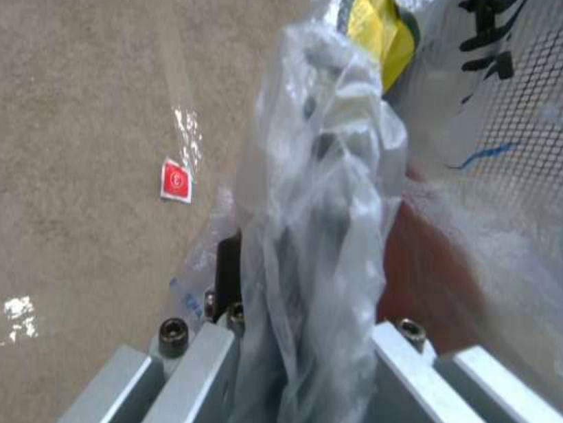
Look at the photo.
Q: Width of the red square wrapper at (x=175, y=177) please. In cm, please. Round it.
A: Approximately 5 centimeters
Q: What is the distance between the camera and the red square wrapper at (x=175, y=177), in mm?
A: Approximately 518 millimeters
